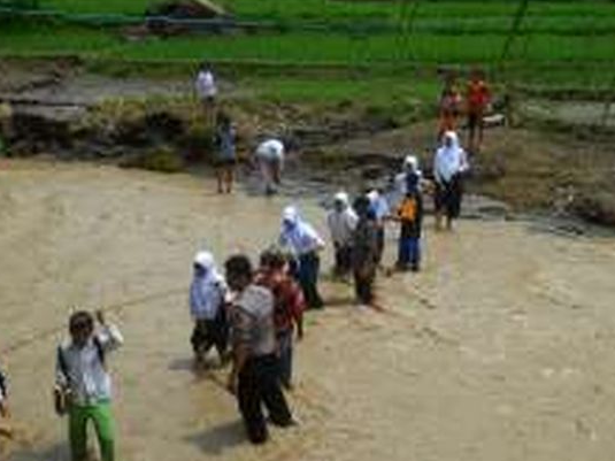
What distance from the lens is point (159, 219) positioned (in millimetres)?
19140

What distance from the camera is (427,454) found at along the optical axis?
406 inches

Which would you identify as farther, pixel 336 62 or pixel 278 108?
pixel 336 62

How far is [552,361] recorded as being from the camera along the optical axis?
12537mm

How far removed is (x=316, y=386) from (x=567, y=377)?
1.95m

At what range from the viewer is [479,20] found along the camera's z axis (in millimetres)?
33701

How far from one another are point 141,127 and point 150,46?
8.53 m

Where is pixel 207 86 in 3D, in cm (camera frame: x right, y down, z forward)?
(-145, -208, 2309)

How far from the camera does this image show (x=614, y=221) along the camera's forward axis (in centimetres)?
1830

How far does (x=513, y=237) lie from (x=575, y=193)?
187 cm

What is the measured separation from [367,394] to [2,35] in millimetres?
24317

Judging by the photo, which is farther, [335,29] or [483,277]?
[335,29]

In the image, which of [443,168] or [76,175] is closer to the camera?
[443,168]

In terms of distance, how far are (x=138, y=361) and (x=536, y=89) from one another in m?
14.4

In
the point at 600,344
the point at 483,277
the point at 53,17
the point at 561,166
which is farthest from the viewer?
the point at 53,17

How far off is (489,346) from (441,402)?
169 cm

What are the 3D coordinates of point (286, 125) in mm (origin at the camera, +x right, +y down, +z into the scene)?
(-303, -1530, 23280)

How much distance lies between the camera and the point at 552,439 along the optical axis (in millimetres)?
10596

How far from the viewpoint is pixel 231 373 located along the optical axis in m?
11.2

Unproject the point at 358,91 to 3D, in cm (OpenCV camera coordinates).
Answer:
(81, -224, 2563)

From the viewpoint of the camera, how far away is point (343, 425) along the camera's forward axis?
35.3 feet

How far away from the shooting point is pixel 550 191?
19.6 metres

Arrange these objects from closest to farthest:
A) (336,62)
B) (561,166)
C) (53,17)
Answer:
(561,166)
(336,62)
(53,17)
